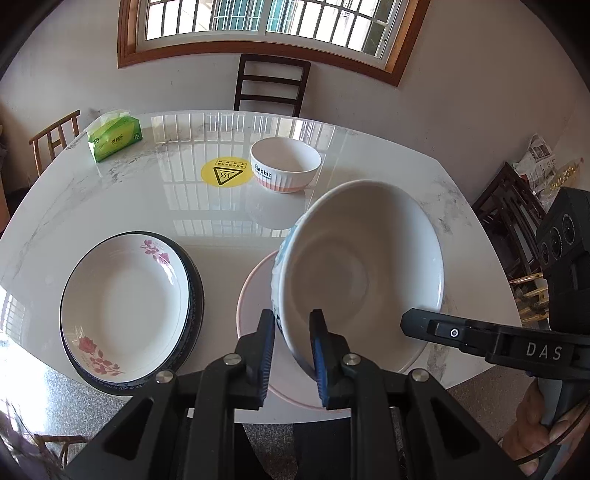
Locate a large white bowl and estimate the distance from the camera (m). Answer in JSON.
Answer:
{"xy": [365, 266], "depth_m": 0.151}

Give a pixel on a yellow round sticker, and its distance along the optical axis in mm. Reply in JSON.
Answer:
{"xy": [226, 172], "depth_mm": 375}

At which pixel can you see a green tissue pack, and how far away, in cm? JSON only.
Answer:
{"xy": [115, 137], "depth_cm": 34.1}

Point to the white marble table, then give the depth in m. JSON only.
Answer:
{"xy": [111, 207], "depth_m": 0.286}

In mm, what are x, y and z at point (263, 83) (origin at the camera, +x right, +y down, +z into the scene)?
(-136, -860, 888)

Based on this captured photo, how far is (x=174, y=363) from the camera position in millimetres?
168

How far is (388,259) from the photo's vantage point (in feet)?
0.48

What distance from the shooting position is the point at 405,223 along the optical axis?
131 millimetres

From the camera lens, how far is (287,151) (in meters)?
0.37

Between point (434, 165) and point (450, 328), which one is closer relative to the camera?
point (450, 328)

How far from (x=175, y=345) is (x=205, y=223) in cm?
18.2

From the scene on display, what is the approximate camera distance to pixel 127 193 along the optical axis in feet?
1.01

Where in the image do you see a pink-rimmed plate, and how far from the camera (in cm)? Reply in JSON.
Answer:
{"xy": [254, 295], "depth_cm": 17.5}

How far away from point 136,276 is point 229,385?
226mm

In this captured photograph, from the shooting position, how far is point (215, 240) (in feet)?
0.95

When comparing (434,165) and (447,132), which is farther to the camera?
(447,132)

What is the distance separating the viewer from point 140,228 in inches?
10.88

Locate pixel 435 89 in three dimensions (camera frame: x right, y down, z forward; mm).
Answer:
(857, -987, 861)

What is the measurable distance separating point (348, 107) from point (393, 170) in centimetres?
79.7

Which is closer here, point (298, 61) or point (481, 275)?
point (481, 275)

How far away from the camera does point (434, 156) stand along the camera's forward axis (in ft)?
4.22

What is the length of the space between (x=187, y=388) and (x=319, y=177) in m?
0.41
